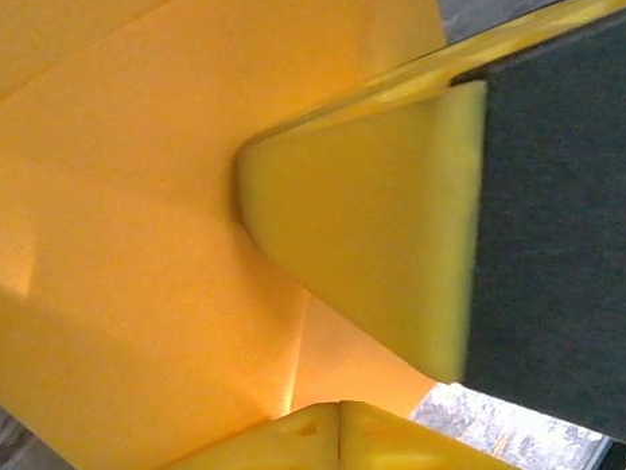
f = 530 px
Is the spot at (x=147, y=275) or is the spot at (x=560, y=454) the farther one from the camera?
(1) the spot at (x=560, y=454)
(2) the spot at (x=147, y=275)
1
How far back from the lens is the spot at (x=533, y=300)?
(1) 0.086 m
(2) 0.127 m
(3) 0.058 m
3
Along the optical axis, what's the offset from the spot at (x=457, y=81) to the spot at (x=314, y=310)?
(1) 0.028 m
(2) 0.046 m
2
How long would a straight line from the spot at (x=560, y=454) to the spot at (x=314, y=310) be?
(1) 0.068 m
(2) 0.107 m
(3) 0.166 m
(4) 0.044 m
3
